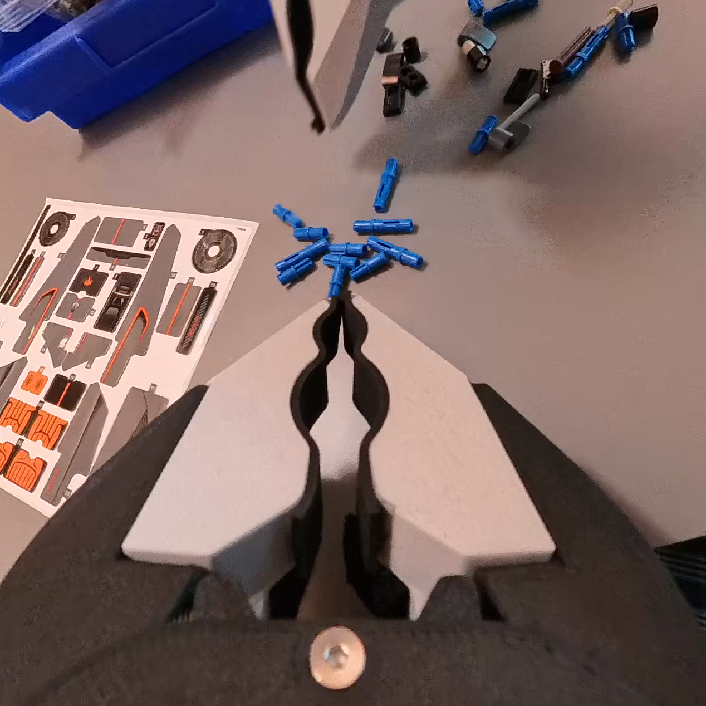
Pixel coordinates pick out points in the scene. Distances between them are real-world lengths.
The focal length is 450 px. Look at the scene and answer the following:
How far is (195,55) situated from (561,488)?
303 millimetres

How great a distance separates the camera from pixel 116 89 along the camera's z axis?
10.50 inches

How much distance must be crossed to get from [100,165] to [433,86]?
0.20 m

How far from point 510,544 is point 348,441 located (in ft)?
0.30

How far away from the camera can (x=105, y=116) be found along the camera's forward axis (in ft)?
0.94

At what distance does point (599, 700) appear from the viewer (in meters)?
0.05

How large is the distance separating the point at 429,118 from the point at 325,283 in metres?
0.09

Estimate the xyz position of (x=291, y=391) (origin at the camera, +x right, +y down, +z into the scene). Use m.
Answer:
(-0.013, 0.008, 0.093)

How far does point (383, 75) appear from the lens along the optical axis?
207 mm

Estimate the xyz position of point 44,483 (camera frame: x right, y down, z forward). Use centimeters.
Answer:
(-13.6, 5.7, 19.3)

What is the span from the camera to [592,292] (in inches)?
5.78

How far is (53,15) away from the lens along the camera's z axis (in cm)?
26.0

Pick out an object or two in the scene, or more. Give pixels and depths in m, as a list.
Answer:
- grey table (616, 332): 0.140 m

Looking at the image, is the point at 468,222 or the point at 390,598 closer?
the point at 390,598

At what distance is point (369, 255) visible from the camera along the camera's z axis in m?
0.18

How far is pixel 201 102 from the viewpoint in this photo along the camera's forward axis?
0.839 ft
